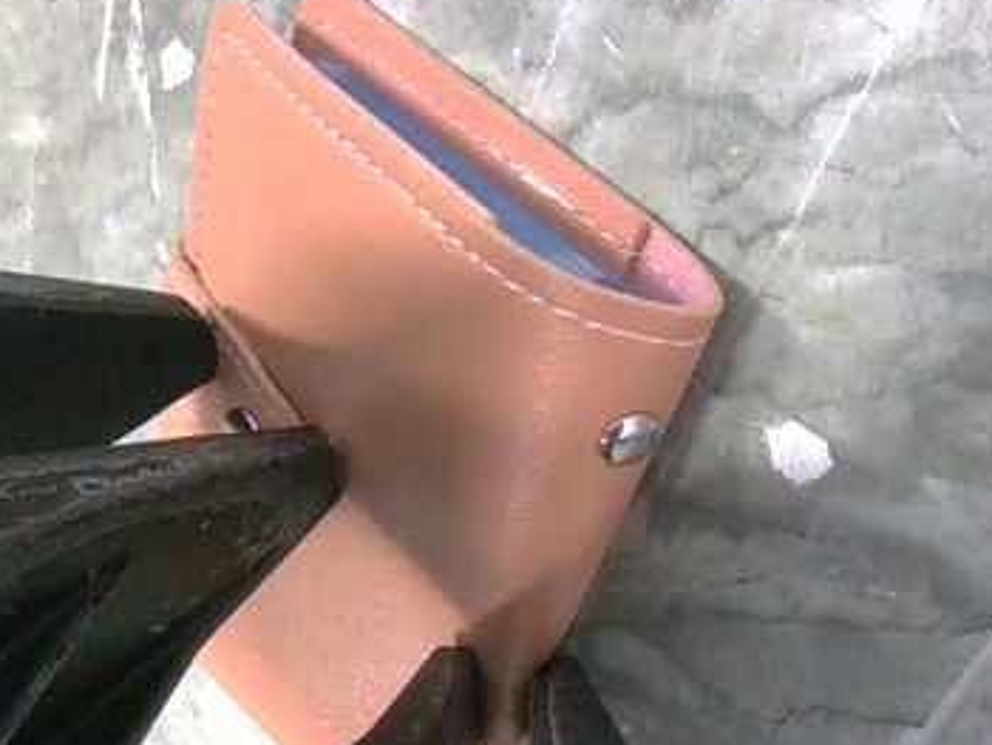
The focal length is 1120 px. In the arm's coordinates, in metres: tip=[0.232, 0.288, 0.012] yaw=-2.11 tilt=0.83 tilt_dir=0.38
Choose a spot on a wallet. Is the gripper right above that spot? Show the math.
Wallet: pixel (423, 284)
Going straight down, the gripper lands at: (531, 664)
Gap right in the picture ≈ -0.002 m
Gap up in the picture ≈ 0.052 m
Picture right, in the arm's axes = (cos(yaw), sin(yaw)) = (cos(-2.11), sin(-2.11)) = (-0.513, -0.858)
Picture up, in the arm's axes = (-sin(yaw), cos(yaw)) = (0.858, -0.513)
Move = gap right × picture right + gap up × picture up = -0.002 × (-0.513, -0.858) + 0.052 × (0.858, -0.513) = (0.046, -0.025) m
Goal = tip + move = (0.232, 0.288) + (0.046, -0.025) = (0.278, 0.263) m
Length of the move = √(0.046² + (-0.025)²) = 0.052 m
Lined up (within 0.02 m)? 0.052 ≥ 0.02, so no
